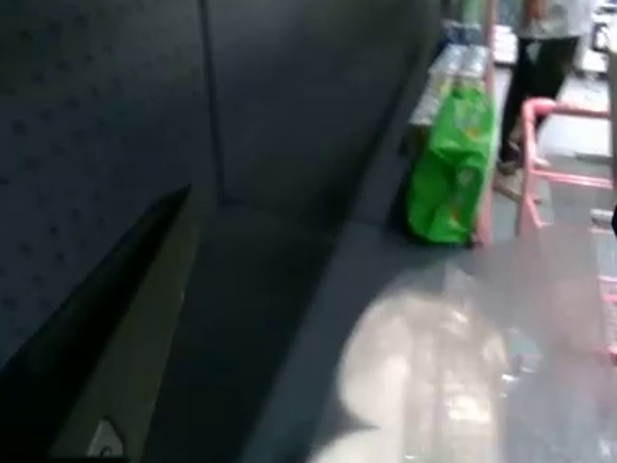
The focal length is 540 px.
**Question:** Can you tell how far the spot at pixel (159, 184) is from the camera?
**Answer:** ~0.514 meters

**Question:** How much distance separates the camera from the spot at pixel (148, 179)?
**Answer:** ~0.497 meters

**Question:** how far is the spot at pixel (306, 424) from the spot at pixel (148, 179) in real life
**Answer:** ~0.257 meters

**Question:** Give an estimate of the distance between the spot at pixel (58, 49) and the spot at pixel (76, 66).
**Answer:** ~0.018 meters

